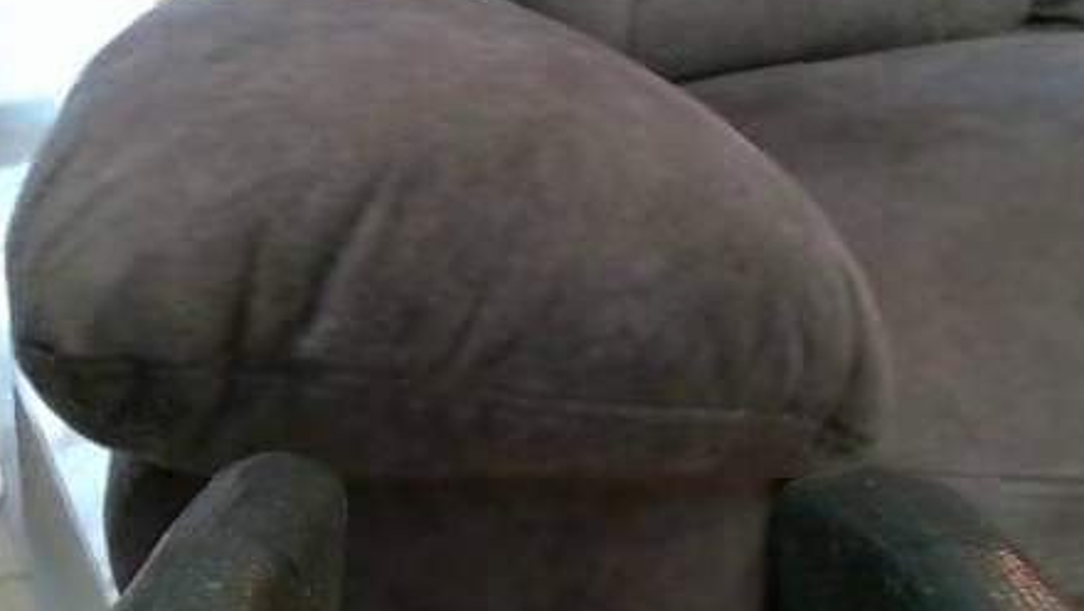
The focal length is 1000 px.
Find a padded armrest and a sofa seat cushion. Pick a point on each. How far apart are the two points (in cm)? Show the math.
Padded armrest: pixel (353, 215), depth ~ 23.5 cm
Sofa seat cushion: pixel (1048, 198), depth ~ 45.5 cm
Offset across the image ~ 29.3 cm
Depth offset = 45.5 - 23.5 = 22.0 cm
Total distance = sqrt(offset across the image**2 + depth offset**2) = sqrt(29.3**2 + 22.0**2) = 36.6 cm
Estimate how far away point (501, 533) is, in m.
0.307
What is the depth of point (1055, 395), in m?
0.374
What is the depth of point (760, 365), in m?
0.270
